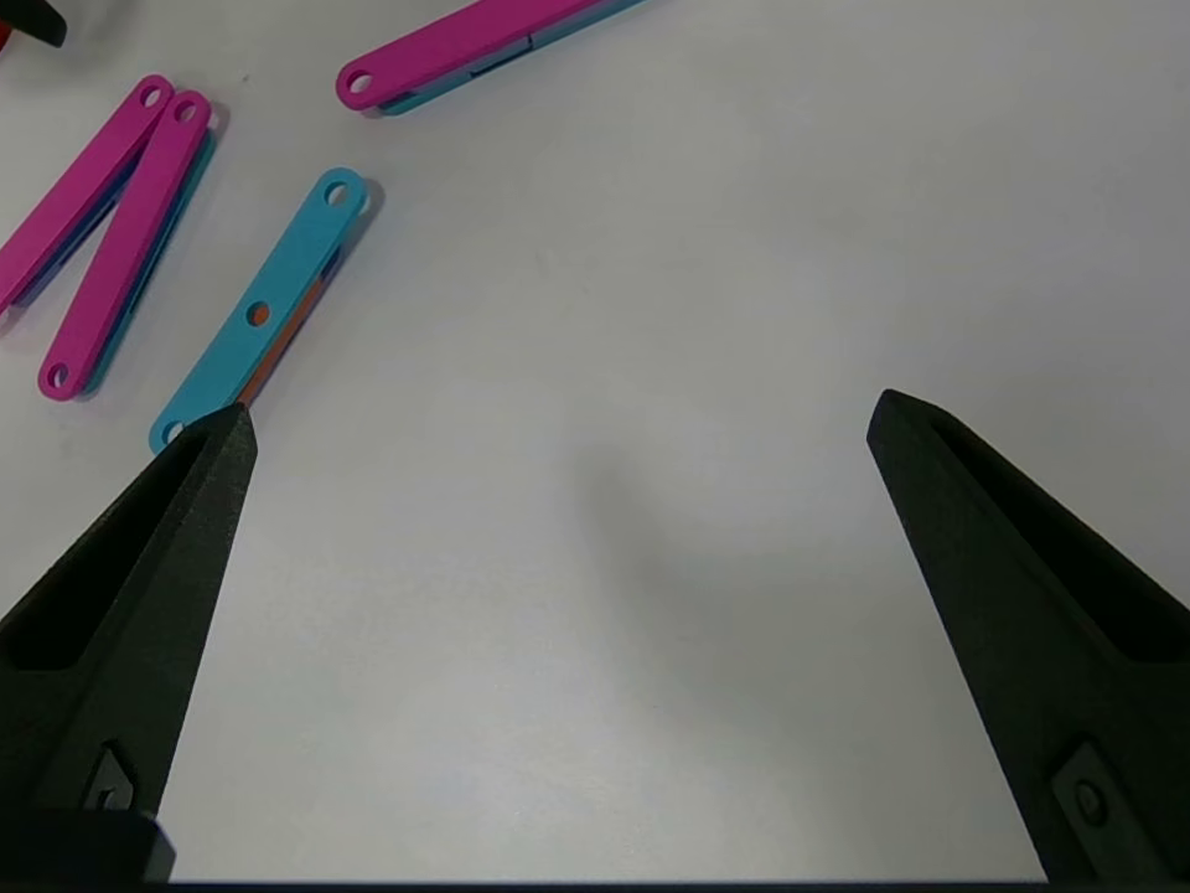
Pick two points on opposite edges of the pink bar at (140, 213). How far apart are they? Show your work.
Actual size: about 12.8 cm
Edges: (53, 398), (198, 93)
Size in pixels = sqrt((198 - 53)^2 + (398 - 93)^2) = 338 px
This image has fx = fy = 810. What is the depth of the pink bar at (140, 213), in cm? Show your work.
Distance from the camera = focal length * actual size / size in pixels = 810 * 12.8 / 338 = 30.7 cm
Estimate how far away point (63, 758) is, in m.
0.07
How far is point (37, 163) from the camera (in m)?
0.34
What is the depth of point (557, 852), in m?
0.22
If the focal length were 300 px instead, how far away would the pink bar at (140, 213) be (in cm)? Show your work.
Distance from the camera = focal length * actual size / size in pixels = 300 * 12.8 / 338 = 11.4 cm
